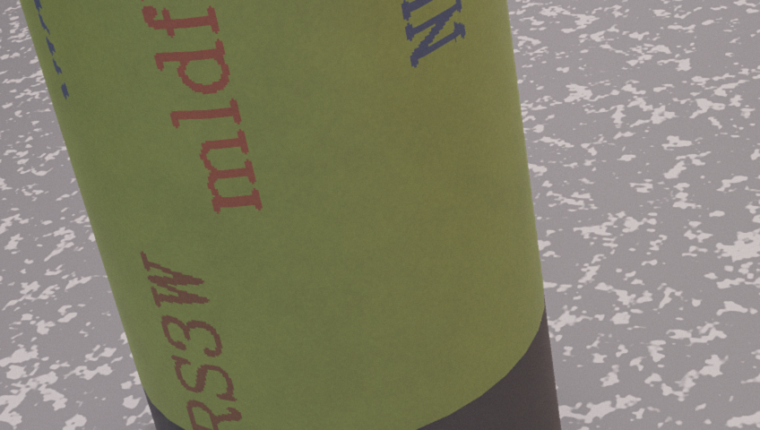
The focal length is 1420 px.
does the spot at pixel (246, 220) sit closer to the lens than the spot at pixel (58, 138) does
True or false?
true
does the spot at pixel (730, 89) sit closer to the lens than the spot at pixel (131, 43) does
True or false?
false
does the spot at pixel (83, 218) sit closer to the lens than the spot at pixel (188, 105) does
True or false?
false
